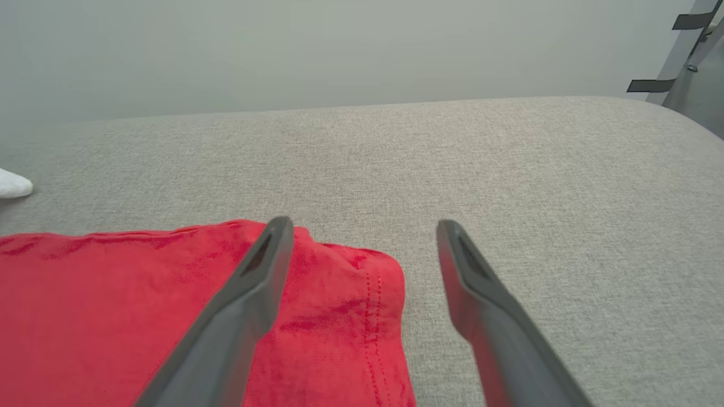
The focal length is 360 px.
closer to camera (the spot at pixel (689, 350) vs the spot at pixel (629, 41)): spot at pixel (689, 350)
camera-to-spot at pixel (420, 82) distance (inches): 19.8
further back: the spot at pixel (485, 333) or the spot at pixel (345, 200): spot at pixel (345, 200)
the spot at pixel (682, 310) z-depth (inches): 7.1
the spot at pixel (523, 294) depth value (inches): 7.3
